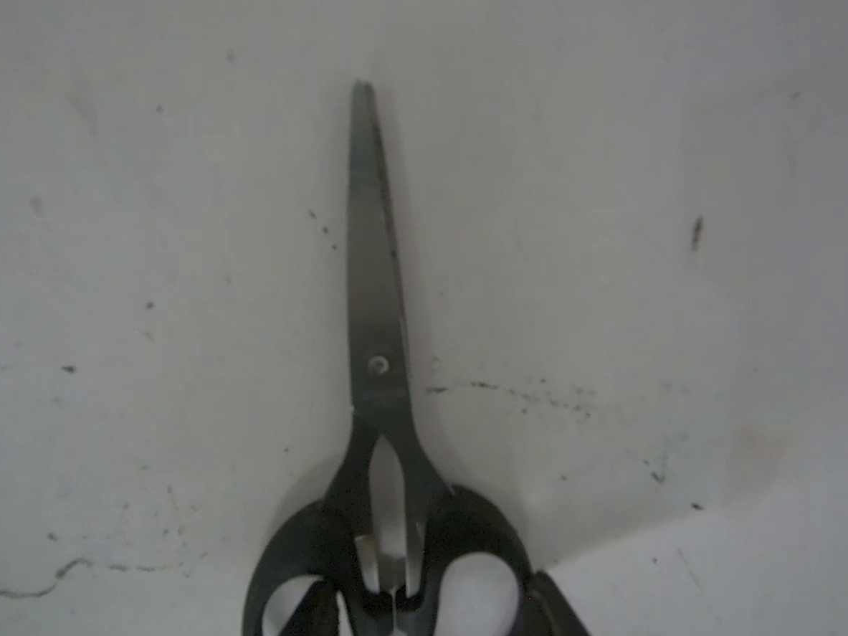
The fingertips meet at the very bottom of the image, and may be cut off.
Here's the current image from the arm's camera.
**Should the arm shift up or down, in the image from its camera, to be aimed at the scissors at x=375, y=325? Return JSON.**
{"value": "up"}

